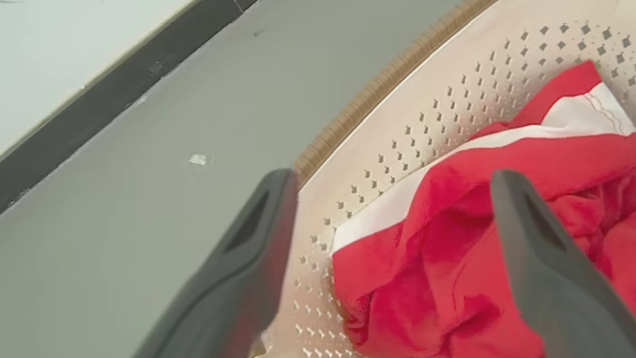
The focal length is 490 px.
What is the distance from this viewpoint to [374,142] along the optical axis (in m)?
0.277

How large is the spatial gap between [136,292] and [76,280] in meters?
0.059

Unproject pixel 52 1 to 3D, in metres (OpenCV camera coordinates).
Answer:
(-0.205, -0.138, 0.401)

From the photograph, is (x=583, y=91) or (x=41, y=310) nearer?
(x=583, y=91)

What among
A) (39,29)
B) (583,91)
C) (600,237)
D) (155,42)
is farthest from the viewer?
(155,42)

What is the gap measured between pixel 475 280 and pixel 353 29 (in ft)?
0.976

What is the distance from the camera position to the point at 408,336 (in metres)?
0.285

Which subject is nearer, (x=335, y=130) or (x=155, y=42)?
(x=335, y=130)

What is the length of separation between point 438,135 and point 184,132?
25.6cm

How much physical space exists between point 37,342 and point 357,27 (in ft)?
1.226

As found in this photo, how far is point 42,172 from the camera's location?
1.644ft

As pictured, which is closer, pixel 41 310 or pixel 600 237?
pixel 600 237

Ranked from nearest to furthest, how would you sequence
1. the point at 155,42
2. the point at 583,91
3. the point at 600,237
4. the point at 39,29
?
1. the point at 600,237
2. the point at 583,91
3. the point at 39,29
4. the point at 155,42

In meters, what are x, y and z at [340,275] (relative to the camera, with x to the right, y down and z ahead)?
(0.015, 0.058, 0.305)

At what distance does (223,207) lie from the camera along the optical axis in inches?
17.06

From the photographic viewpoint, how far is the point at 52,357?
0.432m

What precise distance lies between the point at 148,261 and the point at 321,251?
7.75 inches

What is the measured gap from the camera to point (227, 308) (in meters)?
0.076

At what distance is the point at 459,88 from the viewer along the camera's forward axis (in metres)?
0.295

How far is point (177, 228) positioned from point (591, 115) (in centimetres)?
33.5

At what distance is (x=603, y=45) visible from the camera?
0.899ft

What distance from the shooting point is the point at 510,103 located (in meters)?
0.337

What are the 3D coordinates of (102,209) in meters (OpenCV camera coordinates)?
(-0.185, 0.026, 0.471)
